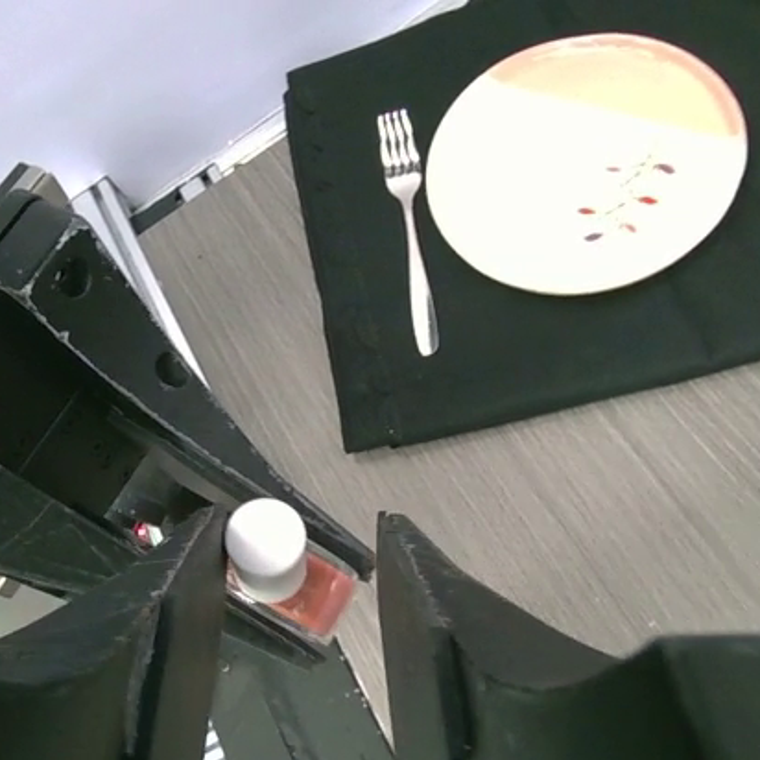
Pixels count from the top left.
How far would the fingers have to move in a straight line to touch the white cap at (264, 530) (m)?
0.012
